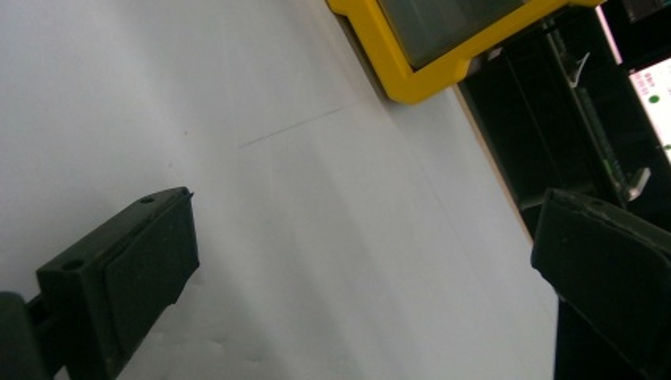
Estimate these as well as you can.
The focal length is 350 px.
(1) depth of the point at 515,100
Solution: 145.7cm
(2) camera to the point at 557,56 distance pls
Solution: 112.3cm
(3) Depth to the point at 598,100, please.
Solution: 134.9cm
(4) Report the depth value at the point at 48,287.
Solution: 4.7cm
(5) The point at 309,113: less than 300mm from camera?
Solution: yes
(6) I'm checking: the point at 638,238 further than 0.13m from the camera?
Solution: no
